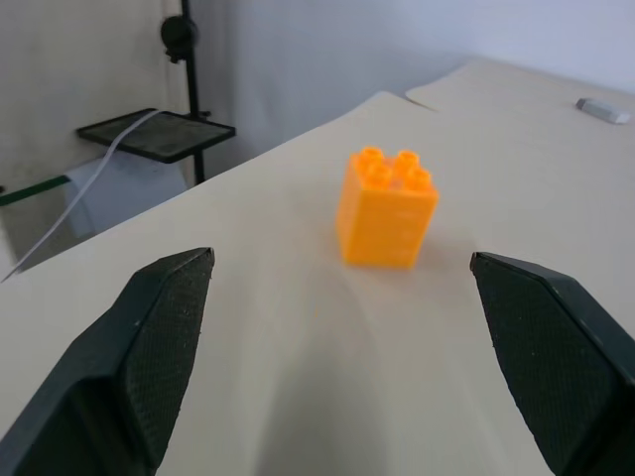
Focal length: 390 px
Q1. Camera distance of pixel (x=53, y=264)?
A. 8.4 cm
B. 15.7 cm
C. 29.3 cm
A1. B

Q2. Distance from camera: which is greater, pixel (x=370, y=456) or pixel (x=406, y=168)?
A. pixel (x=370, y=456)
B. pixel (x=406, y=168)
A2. B

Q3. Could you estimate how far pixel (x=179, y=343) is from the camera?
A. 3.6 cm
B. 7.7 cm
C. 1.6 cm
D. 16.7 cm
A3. B

